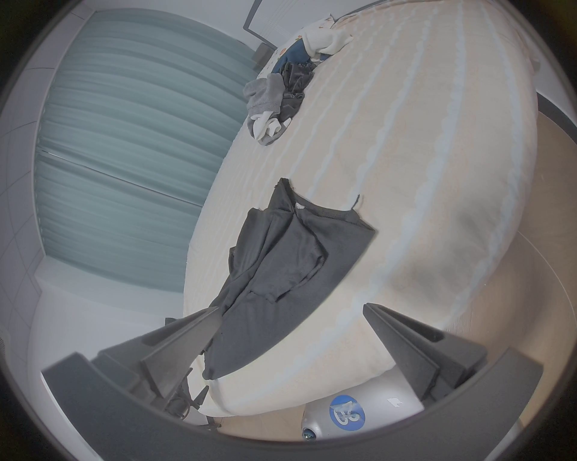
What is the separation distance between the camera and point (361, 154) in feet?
0.58

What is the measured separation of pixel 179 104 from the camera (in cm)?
96.9

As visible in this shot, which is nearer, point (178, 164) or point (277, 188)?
point (277, 188)

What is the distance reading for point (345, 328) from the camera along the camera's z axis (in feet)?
0.44

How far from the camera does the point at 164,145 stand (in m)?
1.11

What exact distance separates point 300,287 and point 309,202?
0.12m

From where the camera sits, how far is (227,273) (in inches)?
15.88

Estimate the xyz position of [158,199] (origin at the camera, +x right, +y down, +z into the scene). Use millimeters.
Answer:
(-1387, -332, 1350)

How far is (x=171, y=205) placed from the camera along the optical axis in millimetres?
1447

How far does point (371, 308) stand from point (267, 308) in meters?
0.17

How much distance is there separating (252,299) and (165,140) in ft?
5.51

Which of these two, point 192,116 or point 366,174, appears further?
point 192,116

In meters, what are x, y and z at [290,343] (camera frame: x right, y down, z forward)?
(0.002, 0.147, 0.177)

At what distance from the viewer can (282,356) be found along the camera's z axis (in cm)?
17.9

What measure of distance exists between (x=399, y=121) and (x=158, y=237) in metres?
2.23

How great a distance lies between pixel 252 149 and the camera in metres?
0.55

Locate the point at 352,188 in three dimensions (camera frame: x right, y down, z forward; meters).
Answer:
(0.077, -0.051, 0.176)

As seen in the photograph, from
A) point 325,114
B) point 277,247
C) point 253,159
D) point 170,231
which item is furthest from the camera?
point 170,231

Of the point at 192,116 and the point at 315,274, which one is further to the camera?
the point at 192,116

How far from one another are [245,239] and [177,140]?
1528 mm

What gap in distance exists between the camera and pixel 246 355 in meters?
0.22

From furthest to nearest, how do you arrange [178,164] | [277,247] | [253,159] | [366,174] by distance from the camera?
[178,164], [253,159], [277,247], [366,174]

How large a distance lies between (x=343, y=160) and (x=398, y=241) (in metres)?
0.13
